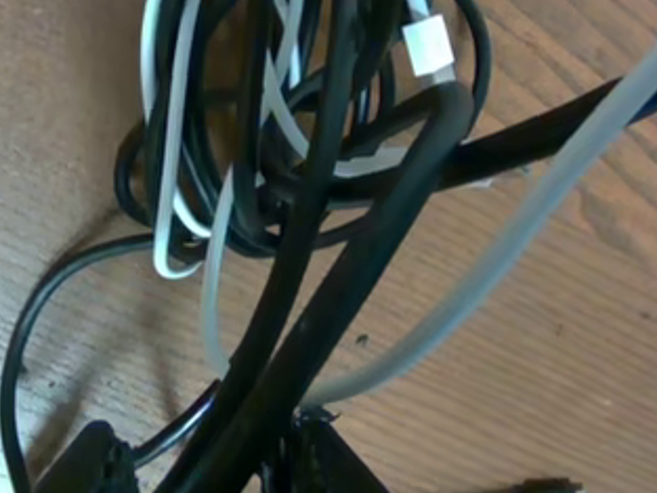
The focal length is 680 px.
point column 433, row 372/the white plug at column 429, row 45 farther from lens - Point column 433, row 372.
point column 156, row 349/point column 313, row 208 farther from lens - Point column 156, row 349.
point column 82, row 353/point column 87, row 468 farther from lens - Point column 82, row 353.
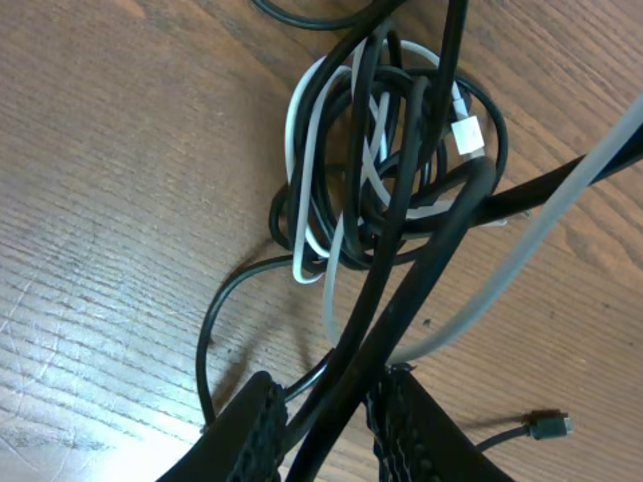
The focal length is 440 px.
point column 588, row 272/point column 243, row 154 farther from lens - Point column 588, row 272.
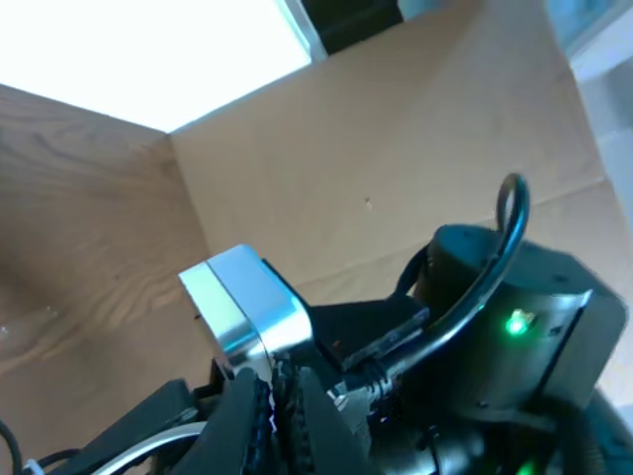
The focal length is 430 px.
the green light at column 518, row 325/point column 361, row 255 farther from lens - Point column 361, row 255.
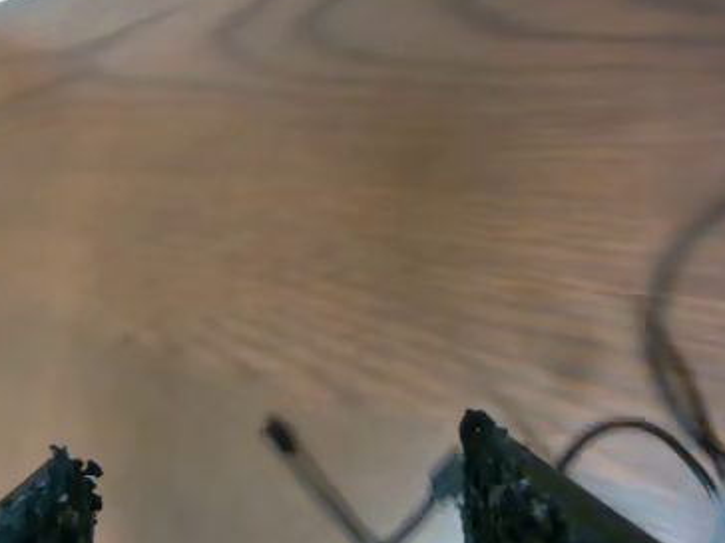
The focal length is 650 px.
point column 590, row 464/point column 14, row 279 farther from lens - Point column 14, row 279.
